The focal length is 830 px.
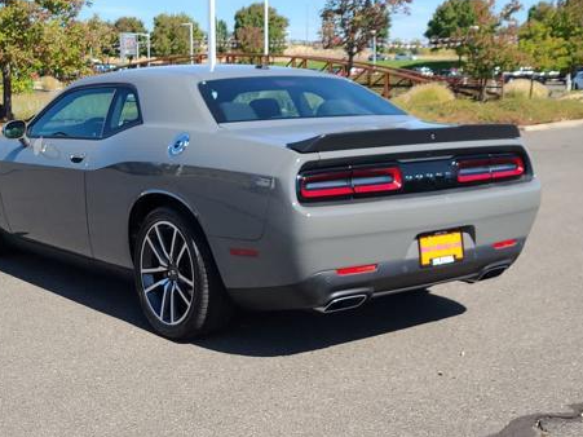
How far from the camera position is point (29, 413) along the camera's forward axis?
3.67 metres

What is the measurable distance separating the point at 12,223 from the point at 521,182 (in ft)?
12.1

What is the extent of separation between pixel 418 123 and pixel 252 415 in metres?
2.04

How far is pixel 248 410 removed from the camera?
12.2 ft

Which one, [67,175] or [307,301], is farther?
[67,175]

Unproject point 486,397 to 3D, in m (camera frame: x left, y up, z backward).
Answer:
(-0.90, -0.83, -3.88)

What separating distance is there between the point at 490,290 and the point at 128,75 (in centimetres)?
291

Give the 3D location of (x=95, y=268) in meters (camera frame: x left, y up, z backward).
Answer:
(1.29, -0.33, -5.38)

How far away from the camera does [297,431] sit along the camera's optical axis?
11.5ft

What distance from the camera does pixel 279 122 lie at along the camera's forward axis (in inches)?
187

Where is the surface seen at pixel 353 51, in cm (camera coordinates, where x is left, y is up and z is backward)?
(-241, 653, -3246)

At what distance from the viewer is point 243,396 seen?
3.88 meters

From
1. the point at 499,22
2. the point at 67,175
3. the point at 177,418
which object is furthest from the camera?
the point at 499,22

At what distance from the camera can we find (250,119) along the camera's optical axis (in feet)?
15.6

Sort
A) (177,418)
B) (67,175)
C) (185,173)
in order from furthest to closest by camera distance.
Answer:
(67,175) > (185,173) > (177,418)

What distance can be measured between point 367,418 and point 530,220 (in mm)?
1827

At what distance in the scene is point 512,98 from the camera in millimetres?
30546

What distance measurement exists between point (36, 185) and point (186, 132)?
66.1 inches

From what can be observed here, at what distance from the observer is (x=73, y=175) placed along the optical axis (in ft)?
17.4

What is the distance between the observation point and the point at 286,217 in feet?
12.8

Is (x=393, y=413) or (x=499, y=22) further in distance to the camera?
(x=499, y=22)

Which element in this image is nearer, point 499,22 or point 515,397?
point 515,397

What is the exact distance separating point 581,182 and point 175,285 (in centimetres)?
884
